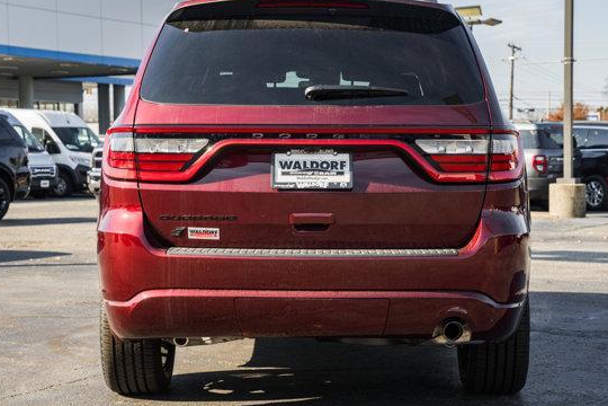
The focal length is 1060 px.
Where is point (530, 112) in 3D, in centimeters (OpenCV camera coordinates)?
(1431, -572, 6653)

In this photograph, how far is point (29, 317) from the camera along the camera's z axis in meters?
7.58

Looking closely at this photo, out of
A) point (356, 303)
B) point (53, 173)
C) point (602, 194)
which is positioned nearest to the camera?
point (356, 303)

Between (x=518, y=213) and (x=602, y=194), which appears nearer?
(x=518, y=213)

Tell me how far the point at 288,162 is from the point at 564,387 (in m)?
2.04

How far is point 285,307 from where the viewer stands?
4.21 metres

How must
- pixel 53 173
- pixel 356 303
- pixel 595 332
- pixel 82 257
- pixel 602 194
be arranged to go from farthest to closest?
pixel 53 173
pixel 602 194
pixel 82 257
pixel 595 332
pixel 356 303

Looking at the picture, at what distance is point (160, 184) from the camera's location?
4302mm

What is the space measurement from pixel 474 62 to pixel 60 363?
9.72ft

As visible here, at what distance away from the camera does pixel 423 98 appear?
14.3 feet

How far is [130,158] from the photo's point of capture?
14.4 ft

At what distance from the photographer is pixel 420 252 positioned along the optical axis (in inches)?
167

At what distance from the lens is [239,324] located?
4.27 meters

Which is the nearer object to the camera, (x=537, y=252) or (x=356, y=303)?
(x=356, y=303)

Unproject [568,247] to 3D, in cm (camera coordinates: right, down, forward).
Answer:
(326, 55, 1302)

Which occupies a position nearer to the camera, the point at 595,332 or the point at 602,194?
the point at 595,332

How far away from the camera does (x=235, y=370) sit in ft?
18.8

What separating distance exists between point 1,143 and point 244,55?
14.4 metres

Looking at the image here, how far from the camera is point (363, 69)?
4.44 metres

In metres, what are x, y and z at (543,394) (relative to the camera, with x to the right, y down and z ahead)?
(1.17, 0.93, 5.16)

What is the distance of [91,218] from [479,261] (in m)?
15.6

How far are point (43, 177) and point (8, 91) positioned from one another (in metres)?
24.7

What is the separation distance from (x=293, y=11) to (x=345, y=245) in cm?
108
